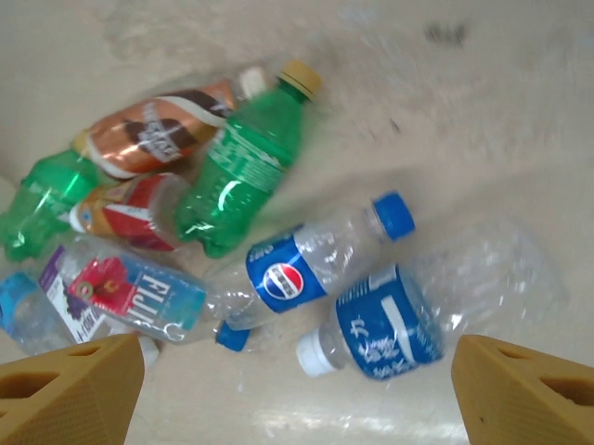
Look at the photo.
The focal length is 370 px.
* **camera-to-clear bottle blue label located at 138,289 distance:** 28.4 cm
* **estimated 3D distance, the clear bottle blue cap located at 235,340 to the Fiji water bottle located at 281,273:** 8.4 cm
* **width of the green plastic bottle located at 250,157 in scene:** 5.7 cm
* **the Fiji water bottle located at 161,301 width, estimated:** 5.1 cm
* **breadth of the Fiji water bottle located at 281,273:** 4.9 cm
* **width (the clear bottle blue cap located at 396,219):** 1.9 cm
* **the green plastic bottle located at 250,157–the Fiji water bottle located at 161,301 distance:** 13.1 cm
